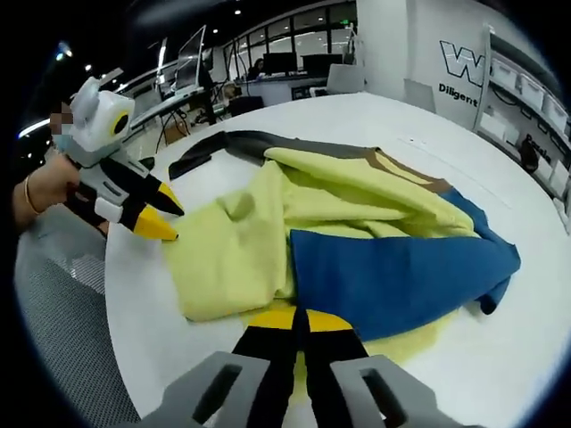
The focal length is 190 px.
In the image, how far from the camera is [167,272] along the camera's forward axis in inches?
5.97

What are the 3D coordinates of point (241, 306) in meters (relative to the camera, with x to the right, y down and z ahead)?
(-0.040, 0.060, 0.124)

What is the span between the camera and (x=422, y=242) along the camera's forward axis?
127 millimetres

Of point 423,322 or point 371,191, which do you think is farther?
point 371,191

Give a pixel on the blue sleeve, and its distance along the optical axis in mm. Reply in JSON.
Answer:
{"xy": [401, 268], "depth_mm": 120}

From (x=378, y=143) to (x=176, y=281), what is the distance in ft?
1.24

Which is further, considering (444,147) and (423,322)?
(444,147)

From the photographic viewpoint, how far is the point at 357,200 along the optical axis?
17.6 centimetres

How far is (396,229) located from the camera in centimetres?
15.1

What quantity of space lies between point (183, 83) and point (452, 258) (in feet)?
2.50

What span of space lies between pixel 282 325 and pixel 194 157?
1.128 feet

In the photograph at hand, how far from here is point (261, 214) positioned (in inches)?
6.02

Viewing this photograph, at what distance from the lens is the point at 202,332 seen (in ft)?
0.38

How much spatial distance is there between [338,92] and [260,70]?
46.43 inches

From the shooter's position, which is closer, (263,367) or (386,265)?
(263,367)

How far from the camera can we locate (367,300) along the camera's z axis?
0.370 ft

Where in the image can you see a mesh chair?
(62, 357)

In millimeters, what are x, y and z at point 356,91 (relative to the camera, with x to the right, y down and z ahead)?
(675, -1484, 1651)

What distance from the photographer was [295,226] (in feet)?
0.50
